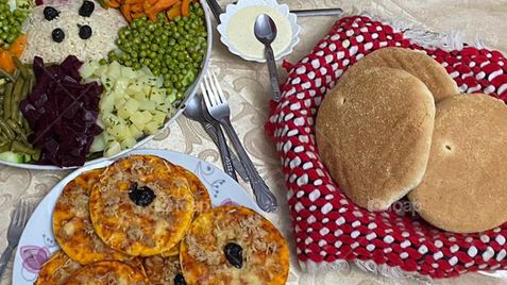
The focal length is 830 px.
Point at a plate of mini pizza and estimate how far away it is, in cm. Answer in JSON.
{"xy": [149, 282], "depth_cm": 79.3}
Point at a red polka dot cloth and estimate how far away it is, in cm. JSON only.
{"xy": [396, 224], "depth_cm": 80.7}
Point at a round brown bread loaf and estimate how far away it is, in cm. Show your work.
Pixel: (375, 134)
Opposite edges: (369, 208), (382, 68)
Apparent size = sqrt((382 - 369)**2 + (208 - 68)**2) = 141 px
Actual size ~ 13.8 cm
Distance from the camera = focal length * actual size / apparent size = 830 * 13.8 / 141 = 81.2 cm
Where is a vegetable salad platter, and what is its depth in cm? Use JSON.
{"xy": [62, 47], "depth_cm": 97.9}
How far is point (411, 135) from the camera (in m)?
0.789
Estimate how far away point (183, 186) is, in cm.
83.1
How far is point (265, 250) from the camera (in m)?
0.800
